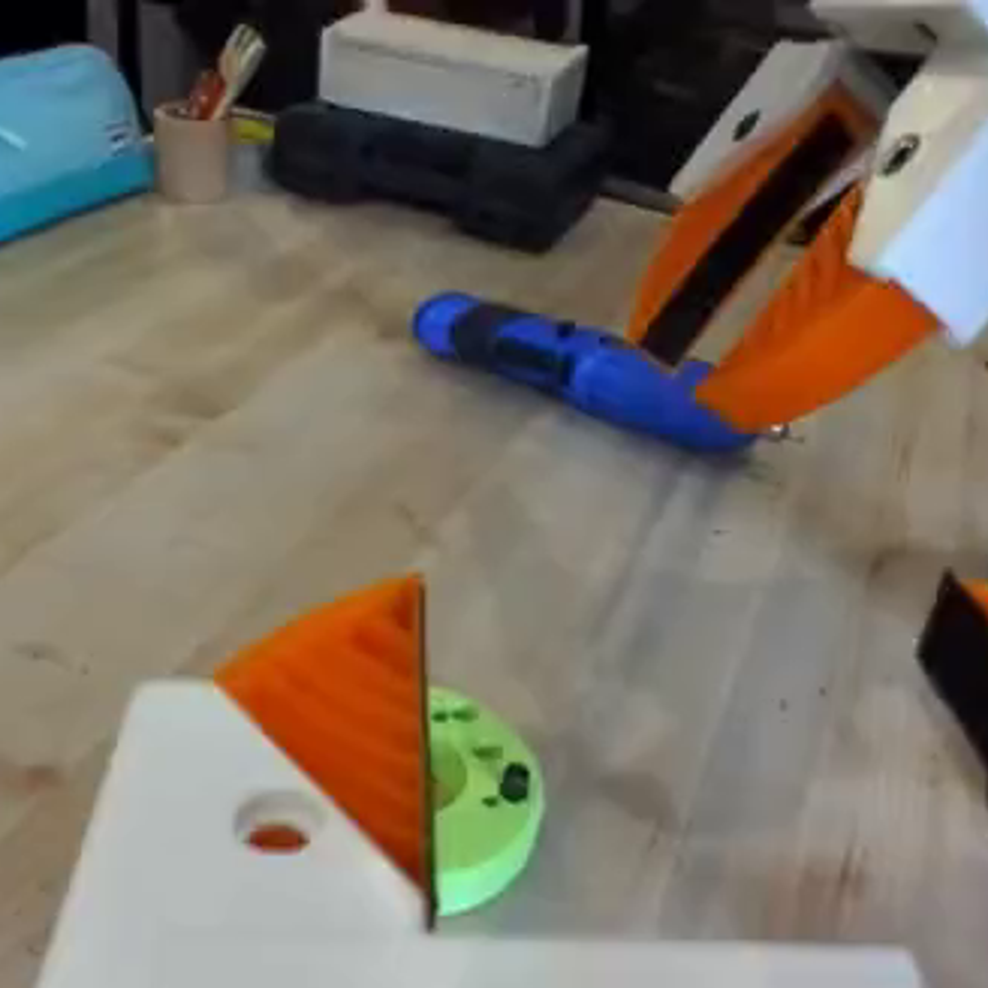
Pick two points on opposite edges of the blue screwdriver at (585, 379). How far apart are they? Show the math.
True size ≈ 4.7 cm
Opposite edges: (575, 410), (602, 330)
Apparent size = √((602 − 575)² + (410 − 330)²) = 84 px
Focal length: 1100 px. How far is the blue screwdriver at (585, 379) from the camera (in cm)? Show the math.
Distance = focal length × true size ÷ apparent size = 1100 × 4.7 ÷ 84 = 61.5 cm
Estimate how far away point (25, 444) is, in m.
0.55
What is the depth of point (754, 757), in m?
0.42
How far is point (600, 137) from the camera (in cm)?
91.4
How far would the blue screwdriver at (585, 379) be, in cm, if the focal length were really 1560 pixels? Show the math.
Distance = focal length × true size ÷ apparent size = 1560 × 4.7 ÷ 84 = 87.3 cm
